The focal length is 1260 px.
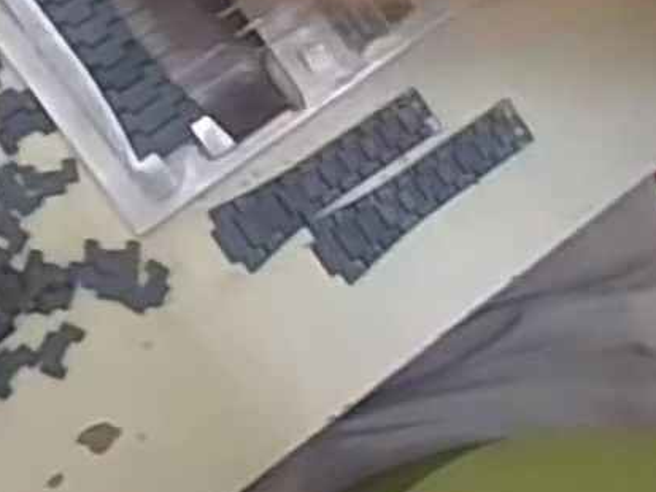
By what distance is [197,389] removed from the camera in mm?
433

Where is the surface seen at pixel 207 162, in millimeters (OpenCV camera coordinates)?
(-40, -28, 420)

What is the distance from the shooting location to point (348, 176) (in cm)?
43.5

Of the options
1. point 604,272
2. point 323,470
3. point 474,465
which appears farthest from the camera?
point 604,272

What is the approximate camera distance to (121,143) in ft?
1.358

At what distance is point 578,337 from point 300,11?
0.809ft

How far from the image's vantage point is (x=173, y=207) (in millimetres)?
424

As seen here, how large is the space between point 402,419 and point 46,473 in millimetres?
190

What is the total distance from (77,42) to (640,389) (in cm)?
31.8

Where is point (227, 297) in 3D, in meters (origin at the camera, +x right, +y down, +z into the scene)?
(-0.034, 0.018, 0.434)

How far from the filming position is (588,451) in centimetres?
38.1

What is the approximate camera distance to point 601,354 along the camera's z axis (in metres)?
0.593

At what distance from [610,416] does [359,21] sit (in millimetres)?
254

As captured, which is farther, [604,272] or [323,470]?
[604,272]

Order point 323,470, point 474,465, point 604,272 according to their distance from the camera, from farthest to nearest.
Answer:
1. point 604,272
2. point 323,470
3. point 474,465

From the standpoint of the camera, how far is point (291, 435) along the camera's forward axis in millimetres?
434

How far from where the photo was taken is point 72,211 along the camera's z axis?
429 mm

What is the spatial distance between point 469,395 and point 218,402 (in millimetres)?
173

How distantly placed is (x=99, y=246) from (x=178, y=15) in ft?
0.268

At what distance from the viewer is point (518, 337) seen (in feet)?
1.938

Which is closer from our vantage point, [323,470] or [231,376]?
[231,376]

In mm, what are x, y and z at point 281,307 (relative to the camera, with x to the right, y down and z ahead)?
(-16, 21, 436)

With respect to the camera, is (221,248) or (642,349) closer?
(221,248)
